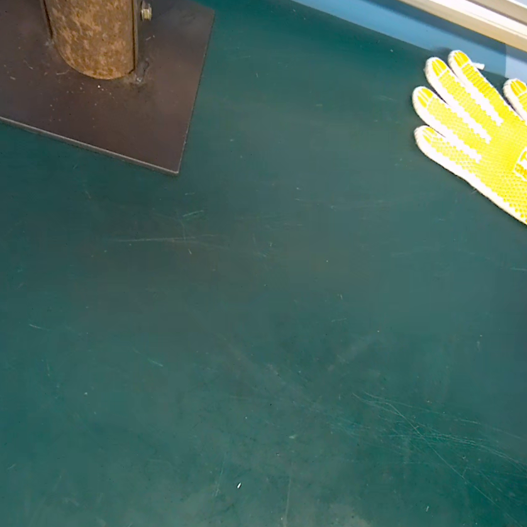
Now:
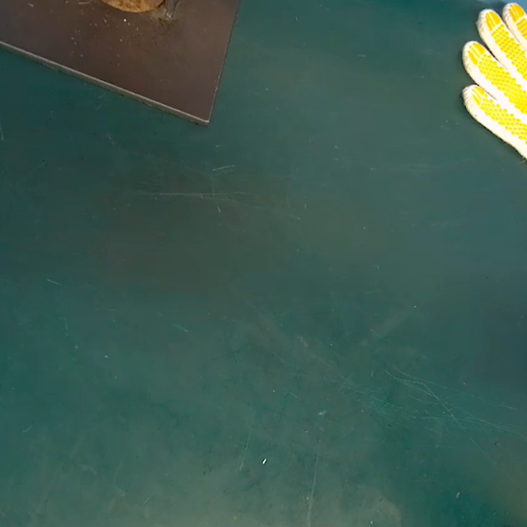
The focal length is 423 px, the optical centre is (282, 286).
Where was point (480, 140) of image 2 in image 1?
[433, 175]
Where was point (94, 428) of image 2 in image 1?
[76, 462]
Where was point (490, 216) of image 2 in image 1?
[446, 243]
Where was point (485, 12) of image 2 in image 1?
[432, 60]
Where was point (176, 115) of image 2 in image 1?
[148, 168]
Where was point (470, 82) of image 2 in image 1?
[421, 123]
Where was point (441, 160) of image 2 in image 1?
[397, 195]
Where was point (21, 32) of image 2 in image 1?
[5, 102]
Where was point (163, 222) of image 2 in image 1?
[137, 266]
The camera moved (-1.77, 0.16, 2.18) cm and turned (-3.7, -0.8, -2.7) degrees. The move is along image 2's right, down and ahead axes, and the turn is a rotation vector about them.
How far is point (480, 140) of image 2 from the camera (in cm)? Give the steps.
Match in image 1: (433, 175)
Lens distortion: small, but non-square pixels can throw off triangulation
Depth by eye ≈ 34.1 cm
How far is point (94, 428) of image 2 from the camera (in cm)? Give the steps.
Match in image 1: (76, 462)
Lens distortion: small, but non-square pixels can throw off triangulation
Depth by eye ≈ 22.2 cm
